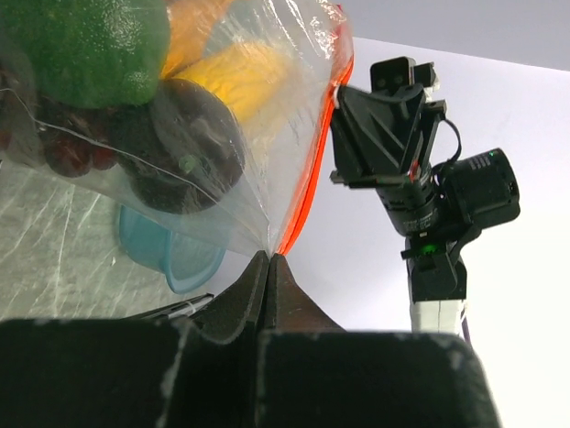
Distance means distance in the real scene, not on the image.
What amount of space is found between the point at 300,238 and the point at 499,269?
454 millimetres

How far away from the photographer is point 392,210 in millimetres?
354

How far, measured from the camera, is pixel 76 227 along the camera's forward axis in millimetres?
331

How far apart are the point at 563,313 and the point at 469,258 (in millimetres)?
220

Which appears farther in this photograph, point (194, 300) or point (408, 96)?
point (194, 300)

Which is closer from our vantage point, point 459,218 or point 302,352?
point 302,352

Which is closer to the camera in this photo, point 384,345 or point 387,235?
point 384,345

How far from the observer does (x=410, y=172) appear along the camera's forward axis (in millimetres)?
274

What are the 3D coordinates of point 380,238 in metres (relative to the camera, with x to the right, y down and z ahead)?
(0.228, 0.059, 0.854)

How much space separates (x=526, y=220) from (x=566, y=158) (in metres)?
0.181

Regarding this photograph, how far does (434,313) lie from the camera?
40.0 cm

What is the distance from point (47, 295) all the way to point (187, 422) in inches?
13.34

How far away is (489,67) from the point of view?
86.5 cm

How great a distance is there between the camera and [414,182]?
1.021 ft

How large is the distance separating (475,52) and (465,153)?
0.824ft

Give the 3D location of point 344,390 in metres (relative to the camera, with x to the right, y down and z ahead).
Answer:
(0.005, 0.015, 0.030)

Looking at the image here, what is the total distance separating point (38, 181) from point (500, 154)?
15.69 inches

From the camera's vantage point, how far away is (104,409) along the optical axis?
1.14 inches

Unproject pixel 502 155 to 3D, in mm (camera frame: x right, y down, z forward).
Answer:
(203, -55, 331)

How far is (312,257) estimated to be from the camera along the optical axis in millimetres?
868

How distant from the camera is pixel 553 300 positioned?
76.0 centimetres

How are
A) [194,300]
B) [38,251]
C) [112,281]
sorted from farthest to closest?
[194,300] > [112,281] > [38,251]

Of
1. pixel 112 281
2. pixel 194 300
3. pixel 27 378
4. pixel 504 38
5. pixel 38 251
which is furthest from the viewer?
pixel 504 38
